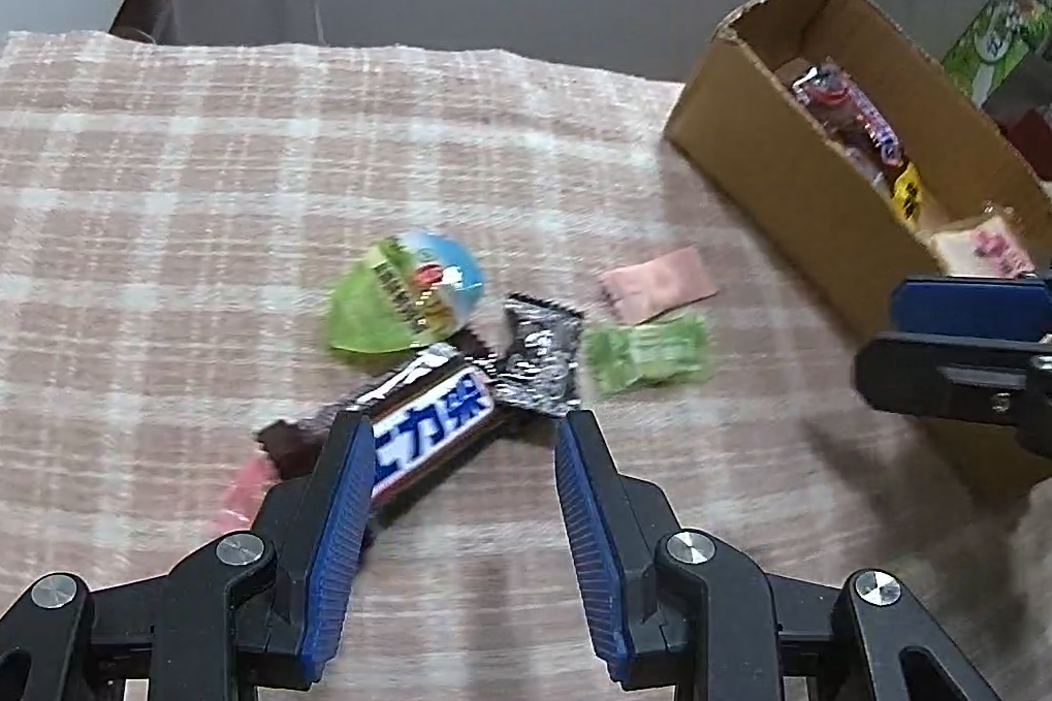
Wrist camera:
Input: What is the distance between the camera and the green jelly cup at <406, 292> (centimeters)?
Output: 19.3 cm
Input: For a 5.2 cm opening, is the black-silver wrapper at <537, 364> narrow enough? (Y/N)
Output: Y
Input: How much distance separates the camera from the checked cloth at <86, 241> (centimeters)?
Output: 19.4 cm
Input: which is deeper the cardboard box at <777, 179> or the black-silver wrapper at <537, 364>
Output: The cardboard box
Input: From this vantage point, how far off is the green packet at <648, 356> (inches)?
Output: 8.4 in
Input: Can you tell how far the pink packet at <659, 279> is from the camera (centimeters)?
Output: 23.1 cm
